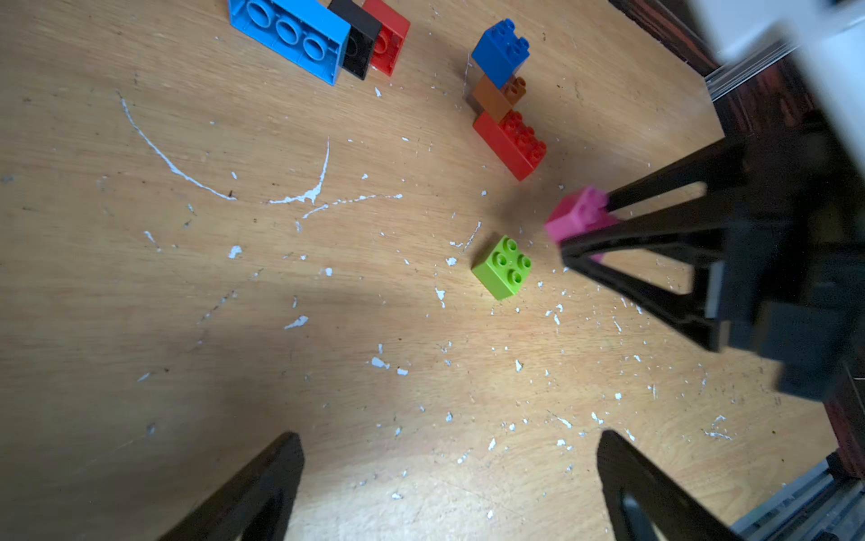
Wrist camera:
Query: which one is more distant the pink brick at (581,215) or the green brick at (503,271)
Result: the green brick
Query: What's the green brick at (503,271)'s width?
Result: 3.5 cm
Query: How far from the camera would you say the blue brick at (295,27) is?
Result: 18.3 cm
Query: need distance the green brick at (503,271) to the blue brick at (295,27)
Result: 19.3 cm
